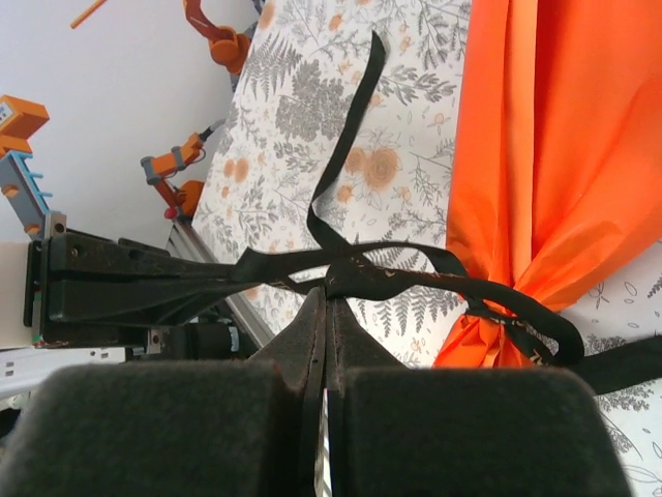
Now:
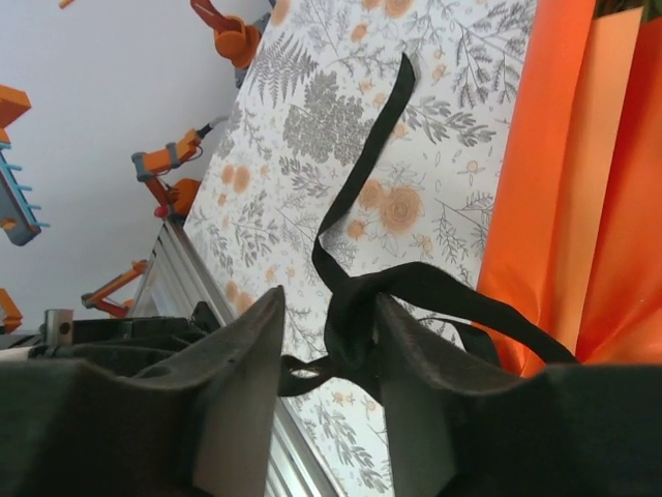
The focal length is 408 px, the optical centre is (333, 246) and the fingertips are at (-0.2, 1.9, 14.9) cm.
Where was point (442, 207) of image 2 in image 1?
[416, 159]
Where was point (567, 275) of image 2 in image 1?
[517, 188]
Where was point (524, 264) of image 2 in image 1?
[483, 188]
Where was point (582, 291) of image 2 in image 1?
[529, 197]
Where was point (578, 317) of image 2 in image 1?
[530, 220]
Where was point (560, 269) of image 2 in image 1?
[511, 185]
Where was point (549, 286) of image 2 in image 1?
[502, 197]
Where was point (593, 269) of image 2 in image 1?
[534, 178]
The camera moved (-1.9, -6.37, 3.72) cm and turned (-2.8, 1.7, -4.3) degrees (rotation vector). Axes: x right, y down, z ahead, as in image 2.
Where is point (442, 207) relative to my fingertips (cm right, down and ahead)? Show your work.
Same point in image 1: (416, 159)
Lens distortion: small
Corrected for the turn = (416, 159) rotated by (2.8, -1.7, 4.3) degrees = (411, 145)
Parallax in y = 145 − 207 = -62 px
Pixels from centre = 145 − 246 = -101 px
Depth = (focal length × move down − pixels from centre × move ahead) ÷ parallax = (408 × (-6.37) − (-101) × 3.72) ÷ (-62) = (-2598.96 − (-375.72)) ÷ (-62) = -2223.24 ÷ (-62) = 35.9 cm
Right of the camera = (x − centre x) × depth ÷ focal length = (442 − 333) × 35.9 ÷ 408 = 9.6 cm
Down from the camera = (y − centre y) × depth ÷ focal length = (207 − 246) × 35.9 ÷ 408 = -3.4 cm
Offset = (right, down, depth) − fingertips = (9.6, -3.4, 35.9) − (-0.2, 1.9, 14.9) = (9.8, -5.3, 21.0) cm
Would the fingertips close on that exact spot? no
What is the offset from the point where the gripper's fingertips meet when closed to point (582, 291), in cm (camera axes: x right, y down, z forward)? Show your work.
Same point in image 1: (529, 197)
Lens distortion: small
Corrected for the turn = (529, 197) rotated by (2.8, -1.7, 4.3) degrees = (519, 192)
Parallax in y = 192 − 291 = -99 px
Pixels from centre = 192 − 246 = -54 px
Depth = (focal length × move down − pixels from centre × move ahead) ÷ parallax = (408 × (-6.37) − (-54) × 3.72) ÷ (-99) = (-2598.96 − (-200.88)) ÷ (-99) = -2398.08 ÷ (-99) = 24.2 cm
Right of the camera ≈ 15.0 cm
Down from the camera ≈ 2.7 cm
Offset = (right, down, depth) − fingertips = (15.0, 2.7, 24.2) − (-0.2, 1.9, 14.9) = (15.2, 0.8, 9.3) cm
Would the fingertips close on that exact spot? no
